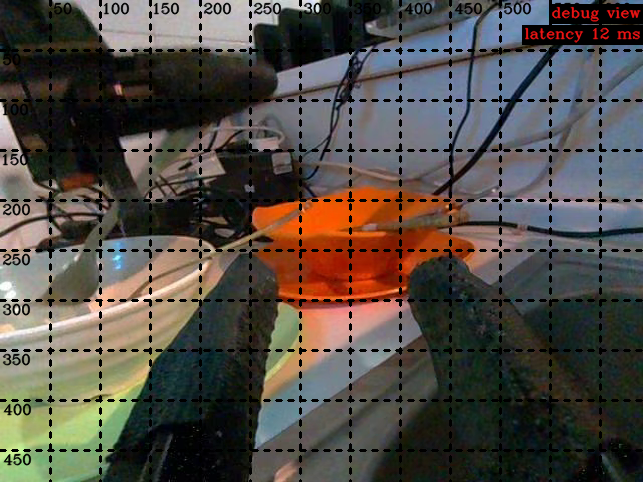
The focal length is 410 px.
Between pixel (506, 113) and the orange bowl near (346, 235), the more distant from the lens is pixel (506, 113).
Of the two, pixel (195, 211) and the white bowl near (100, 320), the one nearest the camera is the white bowl near (100, 320).
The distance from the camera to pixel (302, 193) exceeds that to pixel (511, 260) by 11.8 inches.
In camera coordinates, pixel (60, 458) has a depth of 6.8 inches.
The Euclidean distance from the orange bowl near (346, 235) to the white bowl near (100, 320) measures 6.7 inches.
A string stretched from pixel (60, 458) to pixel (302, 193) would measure 21.0 inches.
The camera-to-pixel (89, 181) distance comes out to 7.4 inches.
